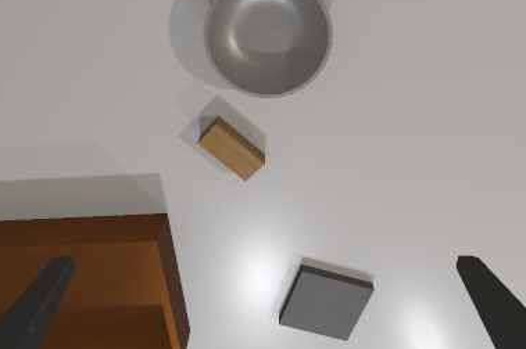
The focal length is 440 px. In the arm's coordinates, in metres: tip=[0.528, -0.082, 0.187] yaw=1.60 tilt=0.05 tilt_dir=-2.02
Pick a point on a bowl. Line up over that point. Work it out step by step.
Bowl: pixel (268, 35)
Going straight down, the gripper lands at: (273, 41)
Offset right in the image ≈ -0.004 m
Offset up in the image ≈ 0.005 m
Image right, in the arm's axes = (cos(yaw), sin(yaw)) = (cos(1.60), sin(1.60)) = (-0.029, 1.000)
Image up, in the arm's axes = (-sin(yaw), cos(yaw)) = (-1.000, -0.029)
Move = offset right × image right + offset up × image up = -0.004 × (-0.029, 1.000) + 0.005 × (-1.000, -0.029) = (-0.005, -0.004) m
Target = tip + move = (0.528, -0.082) + (-0.005, -0.004) = (0.523, -0.086) m
Distance to move = √((-0.005)² + (-0.004)²) = 0.006 m
Already lined up (within 0.02 m)? 0.006 < 0.02, so yes
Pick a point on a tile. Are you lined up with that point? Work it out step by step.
Tile: pixel (325, 302)
Going straight down, the gripper lands at: (273, 41)
Offset right in the image ≈ 0.058 m
Offset up in the image ≈ -0.264 m
Image right, in the arm's axes = (cos(yaw), sin(yaw)) = (cos(1.60), sin(1.60)) = (-0.029, 1.000)
Image up, in the arm's axes = (-sin(yaw), cos(yaw)) = (-1.000, -0.029)
Move = offset right × image right + offset up × image up = 0.058 × (-0.029, 1.000) + (-0.264) × (-1.000, -0.029) = (0.262, 0.066) m
Target = tip + move = (0.528, -0.082) + (0.262, 0.066) = (0.790, -0.016) m
Distance to move = √(0.262² + 0.066²) = 0.270 m
Lined up (within 0.02 m)? 0.270 ≥ 0.02, so no
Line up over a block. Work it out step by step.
Block: pixel (232, 148)
Going straight down, the gripper lands at: (273, 41)
Offset right in the image ≈ -0.033 m
Offset up in the image ≈ -0.089 m
Image right, in the arm's axes = (cos(yaw), sin(yaw)) = (cos(1.60), sin(1.60)) = (-0.029, 1.000)
Image up, in the arm's axes = (-sin(yaw), cos(yaw)) = (-1.000, -0.029)
Move = offset right × image right + offset up × image up = -0.033 × (-0.029, 1.000) + (-0.089) × (-1.000, -0.029) = (0.090, -0.030) m
Target = tip + move = (0.528, -0.082) + (0.090, -0.030) = (0.618, -0.112) m
Distance to move = √(0.090² + (-0.030)²) = 0.095 m
Already lined up (within 0.02 m)? 0.095 ≥ 0.02, so no
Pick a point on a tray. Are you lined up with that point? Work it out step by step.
Tray: pixel (93, 302)
Going straight down, the gripper lands at: (273, 41)
Offset right in the image ≈ -0.182 m
Offset up in the image ≈ -0.283 m
Image right, in the arm's axes = (cos(yaw), sin(yaw)) = (cos(1.60), sin(1.60)) = (-0.029, 1.000)
Image up, in the arm's axes = (-sin(yaw), cos(yaw)) = (-1.000, -0.029)
Move = offset right × image right + offset up × image up = -0.182 × (-0.029, 1.000) + (-0.283) × (-1.000, -0.029) = (0.288, -0.174) m
Target = tip + move = (0.528, -0.082) + (0.288, -0.174) = (0.816, -0.256) m
Distance to move = √(0.288² + (-0.174)²) = 0.336 m
Lined up (within 0.02 m)? 0.336 ≥ 0.02, so no
